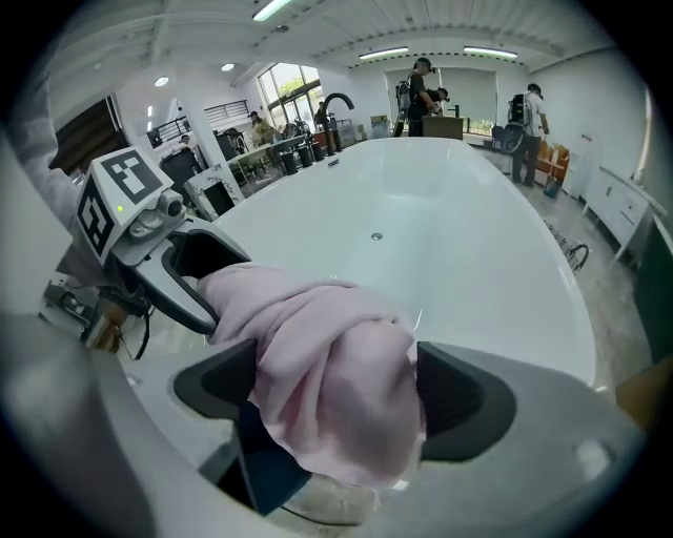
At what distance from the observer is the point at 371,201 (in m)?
1.076

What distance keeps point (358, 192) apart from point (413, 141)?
0.646m

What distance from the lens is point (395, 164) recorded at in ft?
3.498

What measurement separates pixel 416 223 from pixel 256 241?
871 millimetres

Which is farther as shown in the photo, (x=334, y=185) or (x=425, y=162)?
(x=425, y=162)

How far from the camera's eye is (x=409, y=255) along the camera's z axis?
72.7 cm

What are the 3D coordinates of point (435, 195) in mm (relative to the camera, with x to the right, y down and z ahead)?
(770, -515, 999)

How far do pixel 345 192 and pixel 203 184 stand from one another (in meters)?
1.814

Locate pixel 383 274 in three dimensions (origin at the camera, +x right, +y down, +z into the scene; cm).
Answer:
(23.2, 4.2, 69.5)

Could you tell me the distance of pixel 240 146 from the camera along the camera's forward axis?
2193 mm

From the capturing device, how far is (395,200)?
1.120 meters

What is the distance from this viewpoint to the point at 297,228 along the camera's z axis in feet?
2.053

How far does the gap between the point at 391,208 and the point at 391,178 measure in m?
0.307

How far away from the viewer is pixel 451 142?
77.6cm

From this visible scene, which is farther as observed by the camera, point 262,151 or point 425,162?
point 262,151

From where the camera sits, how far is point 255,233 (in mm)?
487

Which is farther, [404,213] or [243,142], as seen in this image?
[243,142]
